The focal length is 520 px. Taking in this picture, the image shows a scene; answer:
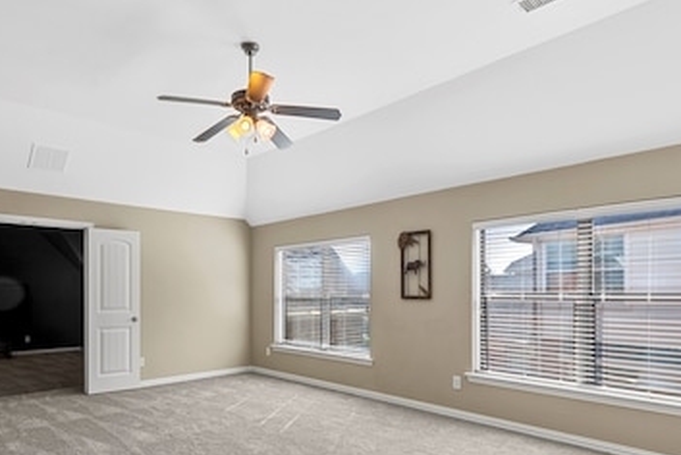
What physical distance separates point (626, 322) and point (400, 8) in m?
2.99

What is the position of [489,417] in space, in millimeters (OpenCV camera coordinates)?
(1395, 1829, 4903)

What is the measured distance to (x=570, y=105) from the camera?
4.19m

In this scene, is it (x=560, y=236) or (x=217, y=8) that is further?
(x=560, y=236)

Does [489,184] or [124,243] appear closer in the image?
[489,184]

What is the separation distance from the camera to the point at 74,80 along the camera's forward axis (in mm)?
4335

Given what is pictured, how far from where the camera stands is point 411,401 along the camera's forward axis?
5557 millimetres

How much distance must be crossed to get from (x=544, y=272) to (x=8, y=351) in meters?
9.06

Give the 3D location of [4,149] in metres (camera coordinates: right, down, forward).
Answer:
(-3.42, -0.78, 5.10)

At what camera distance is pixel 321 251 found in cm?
701

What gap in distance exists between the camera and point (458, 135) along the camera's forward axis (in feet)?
16.2

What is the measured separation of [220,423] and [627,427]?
3.46 metres

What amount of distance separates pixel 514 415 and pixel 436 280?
1.51 meters

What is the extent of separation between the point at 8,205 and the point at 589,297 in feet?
19.4

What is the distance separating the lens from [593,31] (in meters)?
3.75

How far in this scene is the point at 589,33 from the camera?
3773 mm

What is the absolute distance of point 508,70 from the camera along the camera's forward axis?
4248 mm

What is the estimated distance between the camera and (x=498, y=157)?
4882 millimetres

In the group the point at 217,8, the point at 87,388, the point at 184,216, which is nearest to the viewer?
the point at 217,8

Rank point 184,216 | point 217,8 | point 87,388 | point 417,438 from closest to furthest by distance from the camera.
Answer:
point 217,8
point 417,438
point 87,388
point 184,216

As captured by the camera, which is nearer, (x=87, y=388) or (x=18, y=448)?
(x=18, y=448)

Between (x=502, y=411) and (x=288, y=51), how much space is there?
3.67 metres

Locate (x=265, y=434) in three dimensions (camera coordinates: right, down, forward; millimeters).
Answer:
(-679, 1859, 4402)
